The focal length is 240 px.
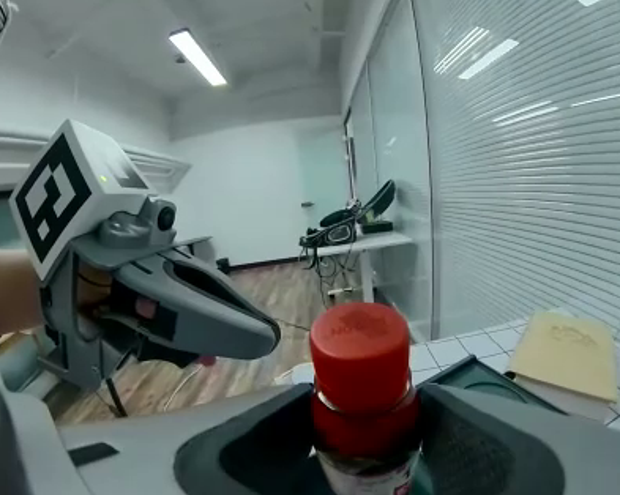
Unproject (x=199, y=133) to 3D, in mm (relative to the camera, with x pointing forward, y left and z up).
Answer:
(4198, 2074, 2080)

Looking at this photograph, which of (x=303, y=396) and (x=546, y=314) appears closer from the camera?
(x=303, y=396)

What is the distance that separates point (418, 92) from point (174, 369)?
8.436ft

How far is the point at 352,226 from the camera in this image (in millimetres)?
1586

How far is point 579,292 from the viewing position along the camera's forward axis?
32.5 cm

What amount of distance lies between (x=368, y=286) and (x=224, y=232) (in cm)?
354.1

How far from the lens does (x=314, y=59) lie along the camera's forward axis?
11.445 feet

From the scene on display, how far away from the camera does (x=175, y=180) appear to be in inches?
171.79

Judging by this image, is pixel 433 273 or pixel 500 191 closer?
pixel 500 191

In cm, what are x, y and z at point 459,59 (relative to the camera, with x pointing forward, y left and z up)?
(68.2, -52.9, 75.9)

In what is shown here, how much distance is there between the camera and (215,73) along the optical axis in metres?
2.78

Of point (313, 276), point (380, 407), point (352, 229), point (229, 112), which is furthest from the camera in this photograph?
point (229, 112)

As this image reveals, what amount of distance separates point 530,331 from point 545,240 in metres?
0.34

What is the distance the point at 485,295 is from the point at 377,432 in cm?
92.2

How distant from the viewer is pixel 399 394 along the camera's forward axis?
0.211 ft

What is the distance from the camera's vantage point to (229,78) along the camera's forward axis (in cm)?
379.1

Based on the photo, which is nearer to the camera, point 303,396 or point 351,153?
point 303,396

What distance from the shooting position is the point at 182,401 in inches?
54.49

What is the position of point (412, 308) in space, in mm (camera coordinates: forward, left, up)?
(1580, -736, -443)

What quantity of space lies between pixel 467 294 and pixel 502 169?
53.6 cm

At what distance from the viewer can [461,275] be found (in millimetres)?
893

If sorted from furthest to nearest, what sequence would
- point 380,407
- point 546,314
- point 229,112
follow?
point 229,112 → point 546,314 → point 380,407

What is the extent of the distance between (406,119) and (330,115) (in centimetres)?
307.9
